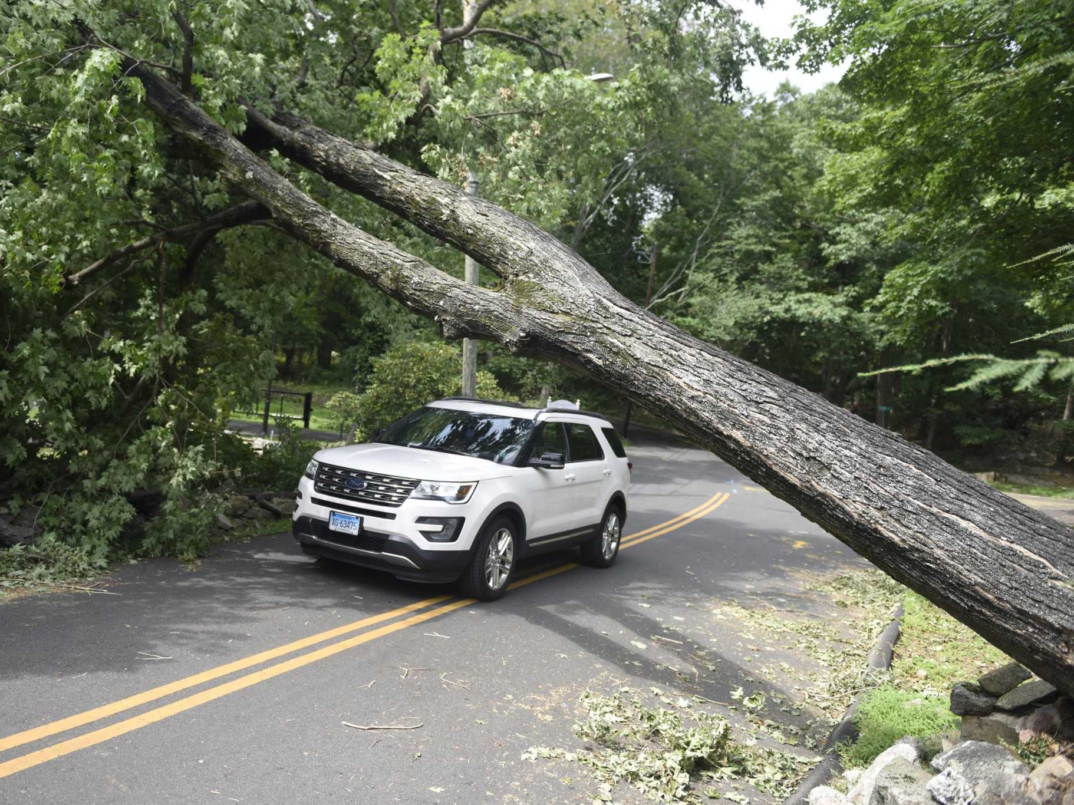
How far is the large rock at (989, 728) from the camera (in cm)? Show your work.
Edges: (960, 723), (1020, 731)
Actual size ≈ 33.3 cm
Apparent size = √((1020 − 960)² + (731 − 723)²) = 61 px
Focal length ≈ 800 px
Distance from the camera = focal length × actual size ÷ apparent size = 800 × 33.3 ÷ 61 = 436.7 cm
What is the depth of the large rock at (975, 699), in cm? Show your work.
Edges: (949, 699), (996, 699)
Actual size ≈ 28.0 cm
Apparent size = 996 − 949 = 47 px
Distance from the camera = focal length × actual size ÷ apparent size = 800 × 28.0 ÷ 47 = 476.6 cm
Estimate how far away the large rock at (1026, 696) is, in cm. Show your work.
Edges: (995, 706), (1053, 686)
Actual size ≈ 34.8 cm
Apparent size = √((1053 − 995)² + (706 − 686)²) = 61 px
Distance from the camera = focal length × actual size ÷ apparent size = 800 × 34.8 ÷ 61 = 456.4 cm
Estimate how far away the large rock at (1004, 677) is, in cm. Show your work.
Edges: (982, 690), (1024, 667)
Actual size ≈ 28.5 cm
Apparent size = √((1024 − 982)² + (690 − 667)²) = 48 px
Distance from the camera = focal length × actual size ÷ apparent size = 800 × 28.5 ÷ 48 = 475.0 cm
